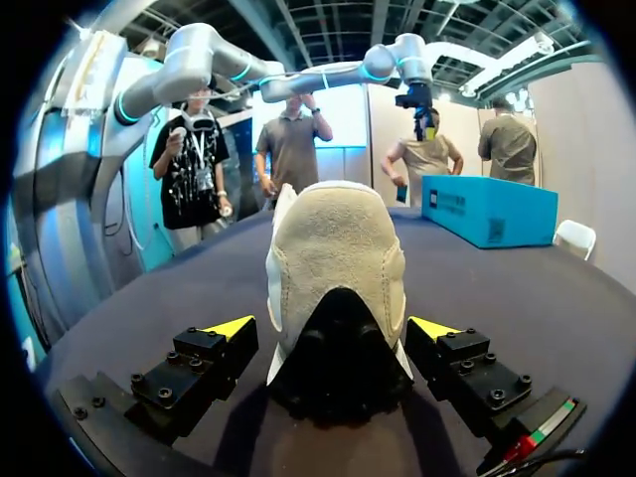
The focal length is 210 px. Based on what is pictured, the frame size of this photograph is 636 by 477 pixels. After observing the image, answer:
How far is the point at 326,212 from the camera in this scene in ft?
0.244

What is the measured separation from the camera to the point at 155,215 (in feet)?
5.632

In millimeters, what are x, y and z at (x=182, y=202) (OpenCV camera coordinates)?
(-813, -229, 908)

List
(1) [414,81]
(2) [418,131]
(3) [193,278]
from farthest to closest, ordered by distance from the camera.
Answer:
(2) [418,131], (1) [414,81], (3) [193,278]

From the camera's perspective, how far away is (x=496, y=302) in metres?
0.178

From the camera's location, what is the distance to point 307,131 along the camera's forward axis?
4.122 feet

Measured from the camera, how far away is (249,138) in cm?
202.7

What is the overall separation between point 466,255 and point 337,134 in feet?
5.643

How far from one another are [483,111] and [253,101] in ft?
8.523

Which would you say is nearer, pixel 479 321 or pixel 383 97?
pixel 479 321

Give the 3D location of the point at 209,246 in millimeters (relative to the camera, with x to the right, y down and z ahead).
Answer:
(-280, 6, 419)

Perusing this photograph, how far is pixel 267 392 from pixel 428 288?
203 mm

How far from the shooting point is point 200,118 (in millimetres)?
781

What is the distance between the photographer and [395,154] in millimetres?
1451

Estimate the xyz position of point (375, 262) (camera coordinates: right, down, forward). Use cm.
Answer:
(1.6, 0.7, 7.7)

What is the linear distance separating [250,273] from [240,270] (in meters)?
0.026

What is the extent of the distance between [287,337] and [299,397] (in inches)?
1.61

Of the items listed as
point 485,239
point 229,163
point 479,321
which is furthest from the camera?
point 229,163

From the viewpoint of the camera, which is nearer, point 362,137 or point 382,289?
point 382,289

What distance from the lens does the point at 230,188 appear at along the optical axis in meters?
2.234

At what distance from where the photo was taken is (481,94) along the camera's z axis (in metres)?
2.928

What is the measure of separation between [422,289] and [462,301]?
5.1 cm

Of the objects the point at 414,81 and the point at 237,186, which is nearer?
the point at 414,81
